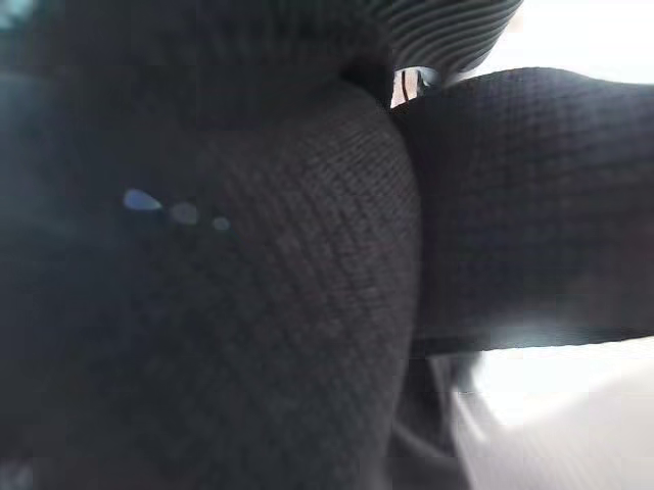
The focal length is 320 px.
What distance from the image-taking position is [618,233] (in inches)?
2.85

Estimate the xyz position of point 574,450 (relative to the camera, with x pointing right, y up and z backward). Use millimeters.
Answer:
(116, -84, -142)

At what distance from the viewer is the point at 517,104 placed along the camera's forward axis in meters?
0.064

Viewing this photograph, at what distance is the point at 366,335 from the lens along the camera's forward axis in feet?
0.235

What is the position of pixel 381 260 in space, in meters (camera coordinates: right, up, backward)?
(0.016, 0.000, -0.073)

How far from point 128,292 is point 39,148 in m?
0.028

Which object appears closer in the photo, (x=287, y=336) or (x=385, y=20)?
(x=287, y=336)

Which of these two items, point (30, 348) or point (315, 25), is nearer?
point (30, 348)

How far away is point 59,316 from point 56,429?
0.067ft

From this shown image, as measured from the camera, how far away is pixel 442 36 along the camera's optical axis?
0.080 m

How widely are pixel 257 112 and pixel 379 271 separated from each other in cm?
4.2

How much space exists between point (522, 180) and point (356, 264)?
3.6 centimetres

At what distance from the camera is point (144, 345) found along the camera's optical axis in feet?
0.162

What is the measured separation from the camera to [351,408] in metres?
0.062

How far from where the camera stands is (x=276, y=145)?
6.6cm

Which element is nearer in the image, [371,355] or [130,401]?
[130,401]

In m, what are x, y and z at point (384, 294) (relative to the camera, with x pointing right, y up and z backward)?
(0.017, -0.008, -0.076)

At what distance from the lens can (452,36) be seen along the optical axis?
81mm

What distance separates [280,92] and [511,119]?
0.047 metres

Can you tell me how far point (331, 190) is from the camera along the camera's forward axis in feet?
0.210
